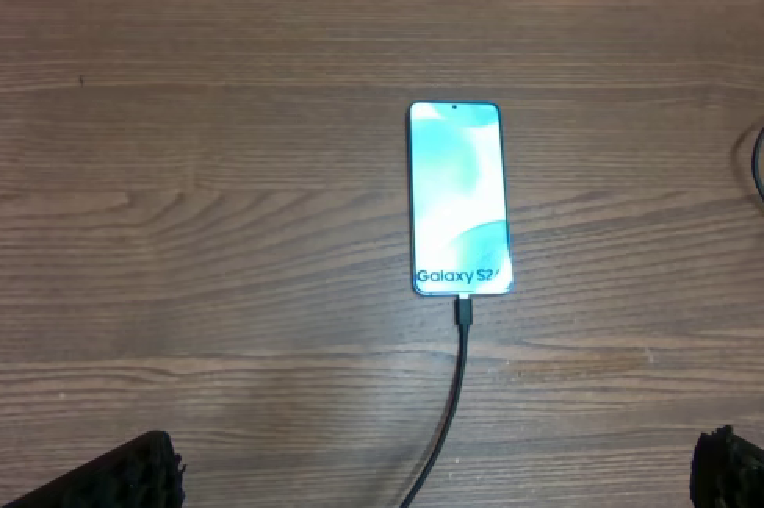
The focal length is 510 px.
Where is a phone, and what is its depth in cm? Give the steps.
Location: (462, 258)
Edges: (457, 102), (463, 294)
Size in the image = sqrt((463 - 457)^2 + (294 - 102)^2) = 192 px
True size: about 15.7 cm
Distance from the camera = focal length * true size / size in the image = 510 * 15.7 / 192 = 41.7 cm
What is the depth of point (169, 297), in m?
0.362
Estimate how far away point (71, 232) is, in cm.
36.3
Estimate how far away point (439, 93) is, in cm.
42.2
